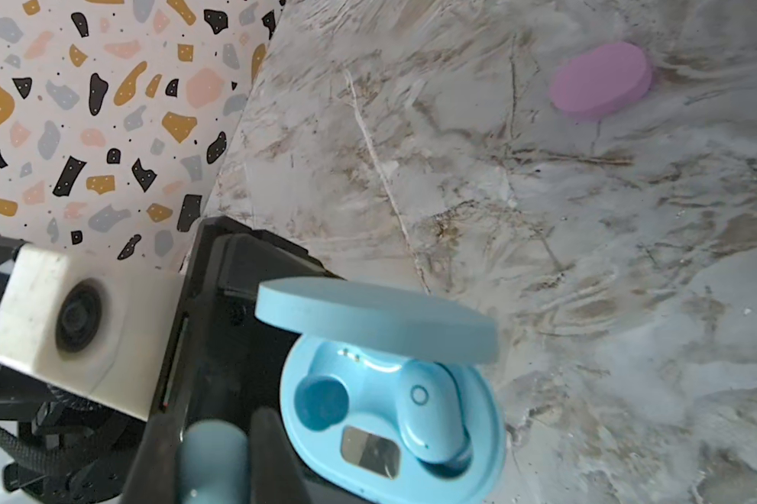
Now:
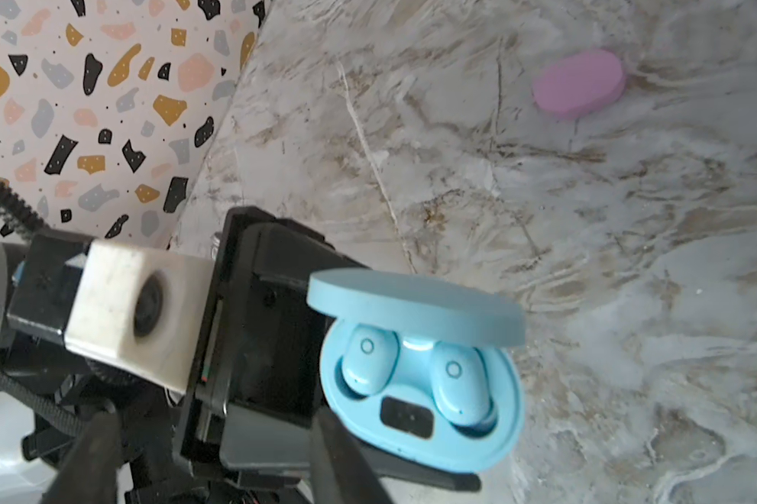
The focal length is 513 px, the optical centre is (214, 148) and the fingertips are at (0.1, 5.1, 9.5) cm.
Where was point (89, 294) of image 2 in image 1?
[12, 302]
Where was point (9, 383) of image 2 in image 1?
out of view
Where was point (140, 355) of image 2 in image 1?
[65, 372]
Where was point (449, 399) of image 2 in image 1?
[414, 430]
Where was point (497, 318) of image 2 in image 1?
[425, 323]
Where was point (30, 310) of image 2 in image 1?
out of view
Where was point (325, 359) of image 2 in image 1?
[286, 382]
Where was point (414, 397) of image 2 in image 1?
[378, 428]
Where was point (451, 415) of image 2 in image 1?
[417, 450]
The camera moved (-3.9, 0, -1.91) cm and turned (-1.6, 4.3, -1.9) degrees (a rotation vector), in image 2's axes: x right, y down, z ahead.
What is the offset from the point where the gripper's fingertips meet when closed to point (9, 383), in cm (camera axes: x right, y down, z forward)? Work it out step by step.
Same point in image 1: out of view, so can't triangulate
Depth by eye ≈ 23.0 cm
Right of the camera ≈ -9.2 cm
Down from the camera ≈ 9.9 cm
Offset = (right, down, depth) − fingertips = (-9.2, 9.9, 23.0) − (0.1, 5.1, 9.5) = (-9.3, 4.8, 13.5) cm
Between the fingers? no
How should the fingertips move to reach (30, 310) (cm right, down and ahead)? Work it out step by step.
Same point in image 1: out of view, so can't triangulate
Depth by eye ≈ 15.8 cm
Right of the camera ≈ -5.7 cm
Down from the camera ≈ 4.7 cm
Offset = (right, down, depth) − fingertips = (-5.7, 4.7, 15.8) − (0.1, 5.1, 9.5) = (-5.8, -0.4, 6.3) cm
Between the fingers? no
